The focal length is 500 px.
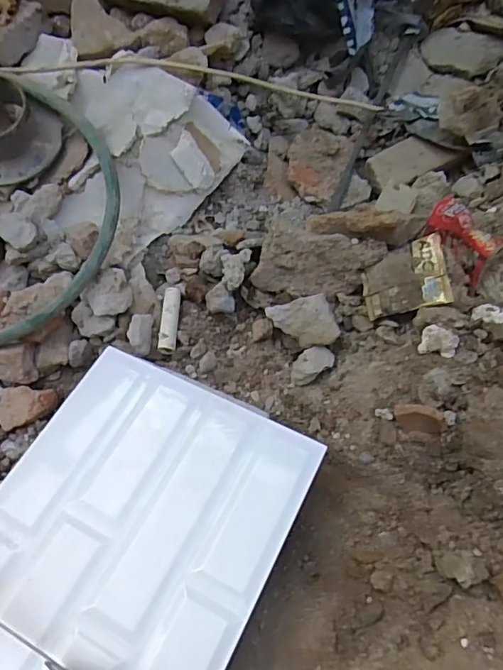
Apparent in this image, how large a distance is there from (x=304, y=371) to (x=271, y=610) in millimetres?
277

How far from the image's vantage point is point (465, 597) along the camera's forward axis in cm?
53.7

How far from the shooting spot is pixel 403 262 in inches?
24.39

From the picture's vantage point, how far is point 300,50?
0.797 metres

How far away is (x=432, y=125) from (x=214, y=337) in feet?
1.400

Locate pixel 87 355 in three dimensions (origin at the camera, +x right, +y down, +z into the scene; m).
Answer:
(-0.218, 0.027, 0.669)

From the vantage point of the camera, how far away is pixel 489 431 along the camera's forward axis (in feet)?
1.820

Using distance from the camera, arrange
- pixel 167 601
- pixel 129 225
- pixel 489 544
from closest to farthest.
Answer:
pixel 167 601, pixel 489 544, pixel 129 225

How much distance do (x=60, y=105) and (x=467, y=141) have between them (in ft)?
1.831

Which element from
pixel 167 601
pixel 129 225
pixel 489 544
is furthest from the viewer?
pixel 129 225

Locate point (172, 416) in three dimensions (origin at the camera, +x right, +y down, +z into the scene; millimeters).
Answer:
(-91, 94, 583)

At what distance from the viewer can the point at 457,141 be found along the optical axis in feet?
2.296

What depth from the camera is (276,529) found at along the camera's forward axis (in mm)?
511

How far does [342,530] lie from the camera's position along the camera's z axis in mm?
587

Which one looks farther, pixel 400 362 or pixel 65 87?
pixel 65 87

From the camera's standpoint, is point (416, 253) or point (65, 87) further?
point (65, 87)

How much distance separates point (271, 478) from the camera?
0.539 metres

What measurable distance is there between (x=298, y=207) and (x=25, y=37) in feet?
1.613

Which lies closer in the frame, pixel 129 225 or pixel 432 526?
pixel 432 526

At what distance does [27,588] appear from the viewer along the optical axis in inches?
19.39

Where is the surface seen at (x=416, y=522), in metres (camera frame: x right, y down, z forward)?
(0.186, 0.211, 0.569)

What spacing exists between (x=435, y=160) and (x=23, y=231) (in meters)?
0.572

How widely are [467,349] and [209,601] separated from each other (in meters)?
0.382
